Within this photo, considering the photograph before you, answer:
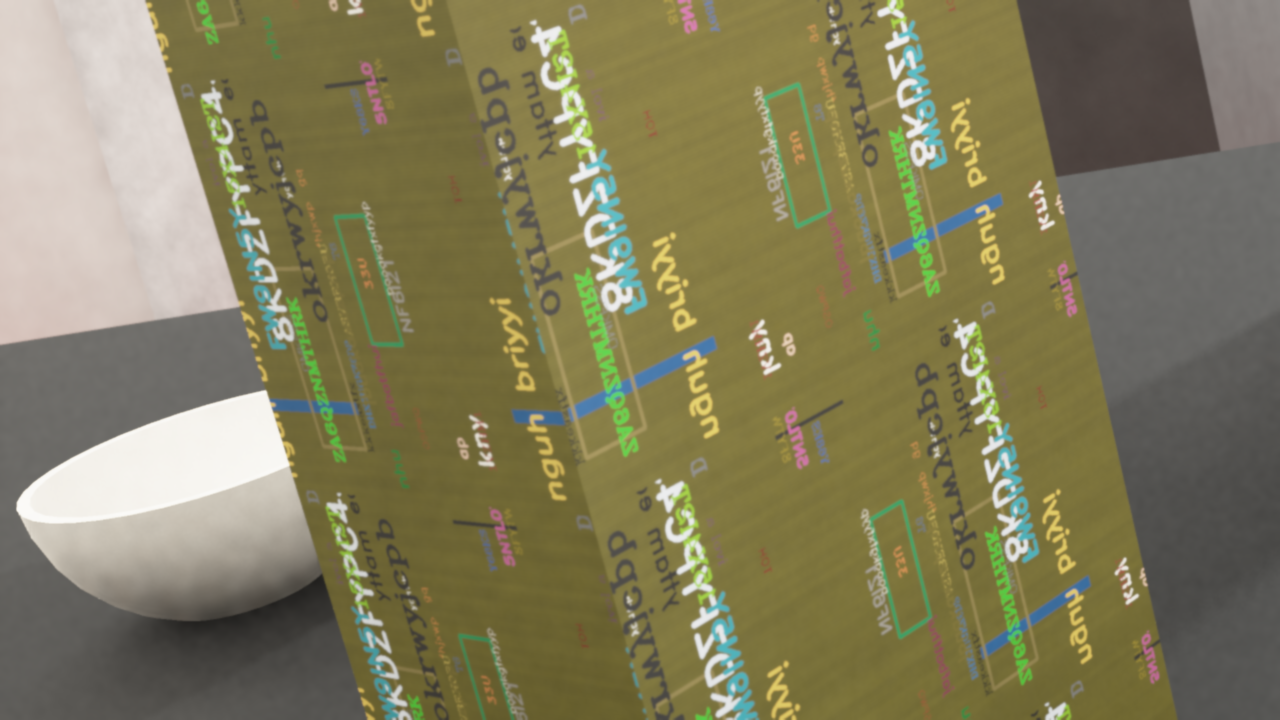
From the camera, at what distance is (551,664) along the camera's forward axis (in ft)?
1.040

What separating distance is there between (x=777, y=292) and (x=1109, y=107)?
1324 millimetres

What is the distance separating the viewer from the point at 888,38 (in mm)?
333

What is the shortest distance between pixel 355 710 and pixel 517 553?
0.660 feet

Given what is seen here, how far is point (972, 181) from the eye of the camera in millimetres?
344

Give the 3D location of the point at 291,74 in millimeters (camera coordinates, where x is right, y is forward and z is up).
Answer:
(-43, 312, 36)

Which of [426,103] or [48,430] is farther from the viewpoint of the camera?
[48,430]

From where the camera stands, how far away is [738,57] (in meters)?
0.315

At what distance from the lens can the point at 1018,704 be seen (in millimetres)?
352

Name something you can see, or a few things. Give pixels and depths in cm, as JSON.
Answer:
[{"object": "bowl", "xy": [186, 538], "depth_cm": 55.7}]

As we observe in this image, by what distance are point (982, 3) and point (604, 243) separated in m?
0.077

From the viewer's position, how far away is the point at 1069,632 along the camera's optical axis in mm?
360

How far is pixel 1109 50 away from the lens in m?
1.592

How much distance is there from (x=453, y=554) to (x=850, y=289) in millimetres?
62

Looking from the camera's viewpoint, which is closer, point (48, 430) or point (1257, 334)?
point (1257, 334)

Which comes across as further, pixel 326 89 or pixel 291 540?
pixel 291 540

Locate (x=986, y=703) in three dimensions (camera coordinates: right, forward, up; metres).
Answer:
(0.048, 0.348, -0.048)

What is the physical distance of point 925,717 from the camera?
1.114 ft
